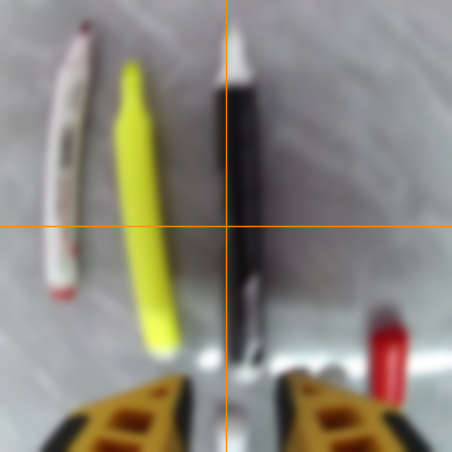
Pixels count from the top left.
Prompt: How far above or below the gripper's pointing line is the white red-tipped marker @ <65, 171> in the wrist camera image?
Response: up 5.1 cm

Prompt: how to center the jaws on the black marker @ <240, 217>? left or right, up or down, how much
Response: left 0.1 cm / up 3.9 cm

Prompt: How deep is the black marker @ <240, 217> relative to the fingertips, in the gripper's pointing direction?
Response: about 3.9 cm

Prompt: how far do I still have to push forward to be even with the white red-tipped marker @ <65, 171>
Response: about 6.2 cm

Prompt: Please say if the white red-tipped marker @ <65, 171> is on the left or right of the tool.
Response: left

